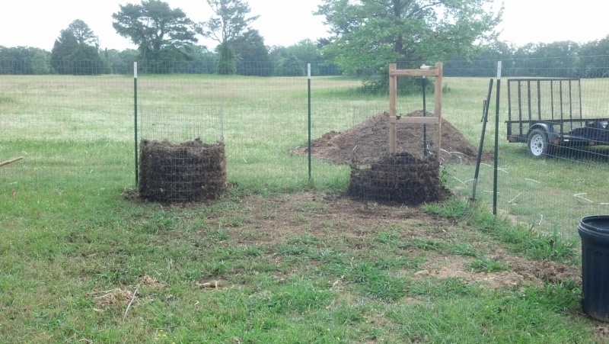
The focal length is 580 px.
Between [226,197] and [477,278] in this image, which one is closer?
[477,278]

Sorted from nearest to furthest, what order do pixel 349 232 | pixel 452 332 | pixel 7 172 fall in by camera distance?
pixel 452 332 → pixel 349 232 → pixel 7 172

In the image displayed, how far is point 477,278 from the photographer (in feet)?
18.0

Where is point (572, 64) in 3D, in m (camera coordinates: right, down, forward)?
(4.16, -1.66, 8.98)

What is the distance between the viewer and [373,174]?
8625mm

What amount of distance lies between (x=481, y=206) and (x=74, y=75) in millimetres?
8238

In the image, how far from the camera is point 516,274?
5508 millimetres

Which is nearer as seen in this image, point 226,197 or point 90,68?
point 226,197

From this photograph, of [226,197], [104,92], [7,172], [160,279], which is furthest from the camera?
[104,92]

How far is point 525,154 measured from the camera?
45.3ft

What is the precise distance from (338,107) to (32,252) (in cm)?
1258

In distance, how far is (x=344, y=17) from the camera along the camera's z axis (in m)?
34.1

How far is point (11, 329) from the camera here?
14.4 feet

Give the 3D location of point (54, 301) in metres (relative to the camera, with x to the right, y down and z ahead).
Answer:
(-2.10, 1.09, 4.88)

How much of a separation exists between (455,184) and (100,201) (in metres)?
5.83

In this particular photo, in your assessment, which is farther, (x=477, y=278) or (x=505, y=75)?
(x=505, y=75)

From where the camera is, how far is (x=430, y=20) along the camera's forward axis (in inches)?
1330

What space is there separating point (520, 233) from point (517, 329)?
248cm

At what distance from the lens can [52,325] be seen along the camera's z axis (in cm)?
445

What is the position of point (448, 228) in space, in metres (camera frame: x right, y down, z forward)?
(1.79, 0.70, 7.21)

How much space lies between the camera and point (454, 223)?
747cm

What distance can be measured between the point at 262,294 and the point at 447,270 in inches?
75.6

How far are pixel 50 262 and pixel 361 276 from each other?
10.4ft
